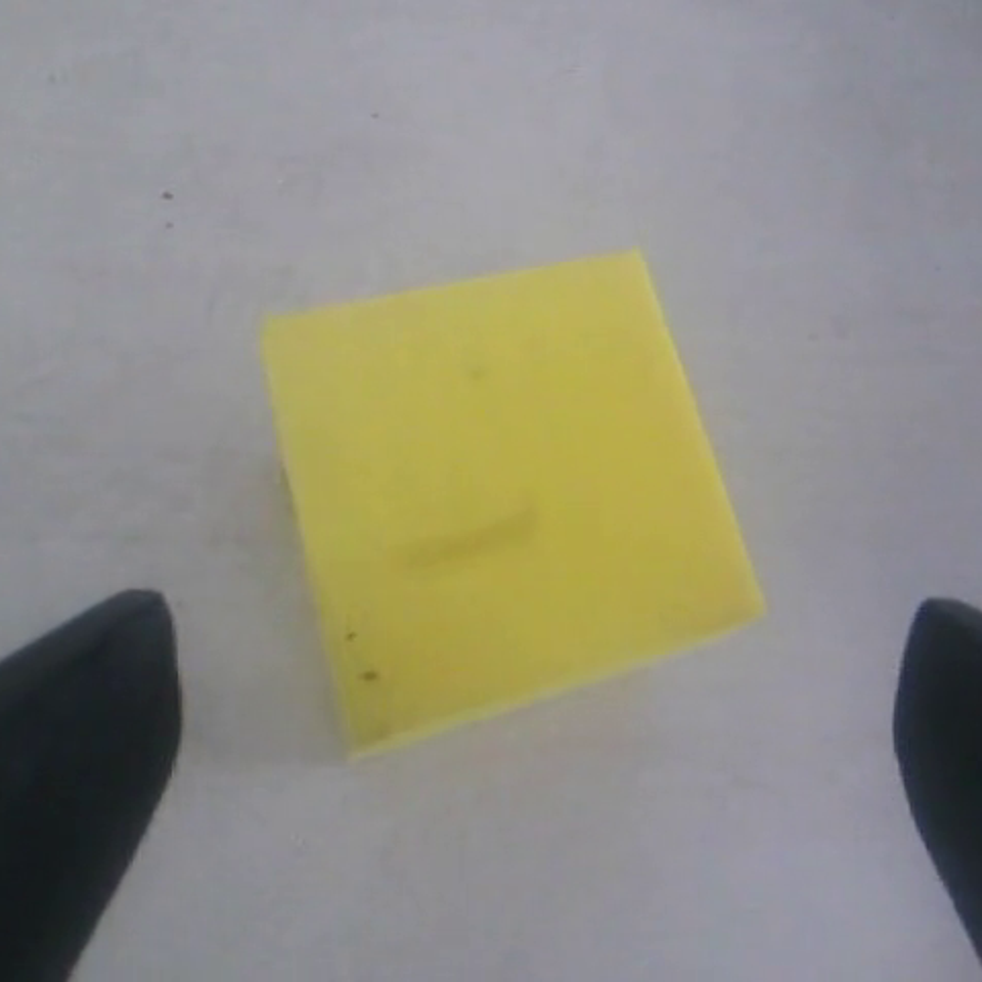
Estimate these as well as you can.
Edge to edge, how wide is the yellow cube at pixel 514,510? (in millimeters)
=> The width across the yellow cube at pixel 514,510 works out to 60 millimeters.
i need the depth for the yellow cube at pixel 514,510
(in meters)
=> The yellow cube at pixel 514,510 sits 0.140 meters from the camera.
